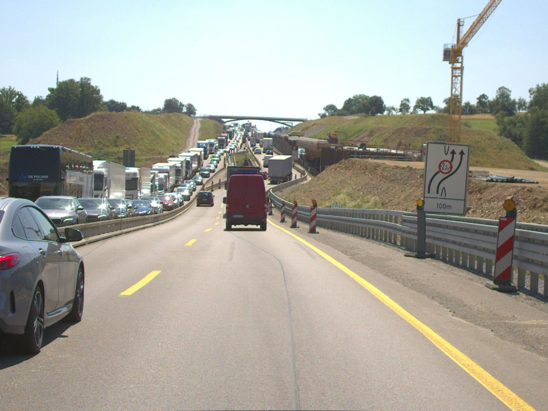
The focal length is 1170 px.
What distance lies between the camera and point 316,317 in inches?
551

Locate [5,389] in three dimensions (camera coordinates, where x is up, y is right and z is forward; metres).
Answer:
(-1.36, -2.00, 8.73)

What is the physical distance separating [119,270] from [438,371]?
39.4 feet

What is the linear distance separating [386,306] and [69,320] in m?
5.12

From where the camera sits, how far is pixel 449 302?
1648cm

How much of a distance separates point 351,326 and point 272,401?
16.0ft

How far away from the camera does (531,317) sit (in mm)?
14807

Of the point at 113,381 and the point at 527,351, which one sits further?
the point at 527,351

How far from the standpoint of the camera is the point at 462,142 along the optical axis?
35.1 meters

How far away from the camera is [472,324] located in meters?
13.8

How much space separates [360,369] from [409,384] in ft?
1.86

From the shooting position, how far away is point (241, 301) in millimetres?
15884

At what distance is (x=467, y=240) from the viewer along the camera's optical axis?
86.9 ft

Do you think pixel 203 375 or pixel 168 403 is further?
pixel 203 375

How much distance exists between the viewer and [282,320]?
44.8ft

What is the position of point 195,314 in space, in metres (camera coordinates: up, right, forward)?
(-1.31, -0.96, 14.26)

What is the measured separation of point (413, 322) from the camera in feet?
44.9

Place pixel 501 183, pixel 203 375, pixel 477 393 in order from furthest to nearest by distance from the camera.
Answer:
pixel 501 183 → pixel 203 375 → pixel 477 393

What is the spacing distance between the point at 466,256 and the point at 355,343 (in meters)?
15.6

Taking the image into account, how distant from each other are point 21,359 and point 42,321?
54.8 inches

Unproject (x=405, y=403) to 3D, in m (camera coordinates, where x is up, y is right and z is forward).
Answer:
(-1.42, 0.95, 8.48)

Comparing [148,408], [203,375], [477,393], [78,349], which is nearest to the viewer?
[148,408]

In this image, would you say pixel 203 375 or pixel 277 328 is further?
pixel 277 328
